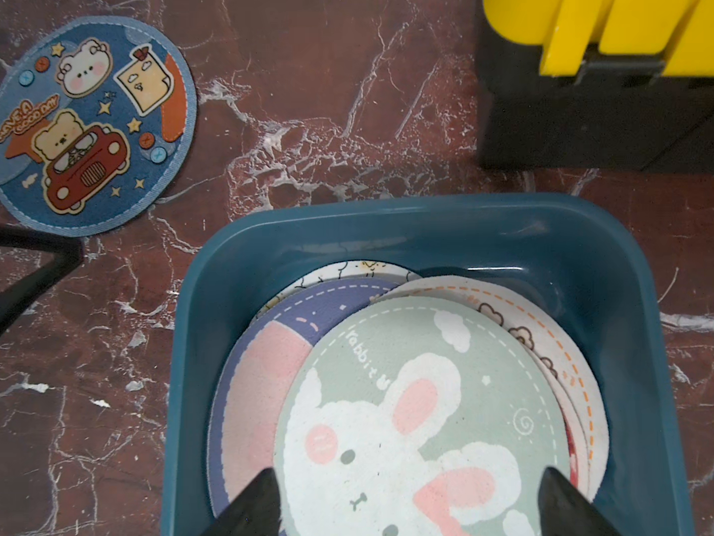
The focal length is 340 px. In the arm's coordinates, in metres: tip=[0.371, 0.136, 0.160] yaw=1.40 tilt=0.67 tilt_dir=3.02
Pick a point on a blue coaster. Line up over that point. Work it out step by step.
Blue coaster: pixel (91, 119)
Going straight down, the gripper lands at: (414, 421)
Error right in the picture ≈ -0.272 m
Error up in the picture ≈ 0.216 m
Picture right, in the arm's axes = (cos(yaw), sin(yaw)) = (cos(1.40), sin(1.40)) = (0.170, 0.985)
Picture up, in the arm's axes = (-sin(yaw), cos(yaw)) = (-0.985, 0.170)
Move = error right × picture right + error up × picture up = -0.272 × (0.170, 0.985) + 0.216 × (-0.985, 0.170) = (-0.259, -0.231) m
Target = tip + move = (0.371, 0.136) + (-0.259, -0.231) = (0.112, -0.095) m
Distance to move = √((-0.259)² + (-0.231)²) = 0.347 m
Lined up already (within 0.02 m)? 0.347 ≥ 0.02, so no
